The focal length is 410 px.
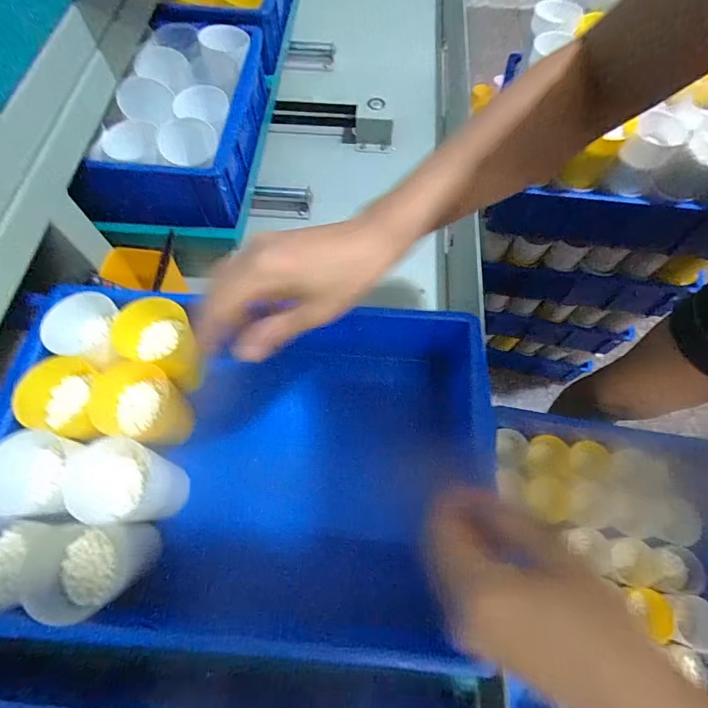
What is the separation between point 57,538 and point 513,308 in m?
0.816

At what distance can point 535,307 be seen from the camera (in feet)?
2.758

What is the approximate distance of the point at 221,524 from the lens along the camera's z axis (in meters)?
0.408

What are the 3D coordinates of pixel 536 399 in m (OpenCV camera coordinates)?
(0.496, 0.122, 1.114)

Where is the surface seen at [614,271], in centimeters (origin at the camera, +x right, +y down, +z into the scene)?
(44.3, -14.1, 69.0)

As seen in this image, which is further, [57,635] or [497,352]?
[497,352]

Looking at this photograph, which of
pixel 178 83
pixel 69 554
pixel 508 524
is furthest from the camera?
pixel 178 83

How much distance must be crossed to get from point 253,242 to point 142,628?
0.272 meters

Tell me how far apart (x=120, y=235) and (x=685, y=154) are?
2.285ft

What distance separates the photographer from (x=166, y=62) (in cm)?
50.7

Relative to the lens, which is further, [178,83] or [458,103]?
[458,103]

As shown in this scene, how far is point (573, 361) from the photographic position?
101.2 cm

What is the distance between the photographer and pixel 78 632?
0.918 feet

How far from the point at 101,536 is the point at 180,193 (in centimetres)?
36.5

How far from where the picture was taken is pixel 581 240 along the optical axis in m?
0.637

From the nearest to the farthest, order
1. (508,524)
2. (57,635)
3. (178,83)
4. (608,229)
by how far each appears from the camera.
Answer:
1. (508,524)
2. (57,635)
3. (178,83)
4. (608,229)

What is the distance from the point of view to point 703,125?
0.492 meters

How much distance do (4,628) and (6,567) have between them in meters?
0.044

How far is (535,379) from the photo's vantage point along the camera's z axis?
1106 millimetres

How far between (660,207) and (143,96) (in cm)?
66.5

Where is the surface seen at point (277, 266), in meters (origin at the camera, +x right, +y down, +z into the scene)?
(-0.046, -0.053, 0.246)

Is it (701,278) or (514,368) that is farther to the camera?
(514,368)

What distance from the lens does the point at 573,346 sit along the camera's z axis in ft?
3.108
